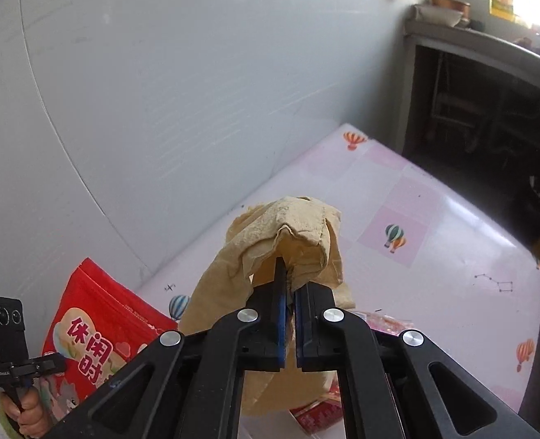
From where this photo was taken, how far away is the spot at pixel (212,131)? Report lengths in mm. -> Roughly 410 millimetres
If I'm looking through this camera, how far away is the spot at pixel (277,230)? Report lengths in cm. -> Roughly 10.2 centimetres
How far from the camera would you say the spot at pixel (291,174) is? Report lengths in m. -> Roughly 0.504 metres
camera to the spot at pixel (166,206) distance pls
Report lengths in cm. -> Roughly 41.6 centimetres
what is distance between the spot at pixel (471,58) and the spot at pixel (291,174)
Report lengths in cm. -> Roughly 83.9 centimetres
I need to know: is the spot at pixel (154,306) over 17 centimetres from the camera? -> Yes
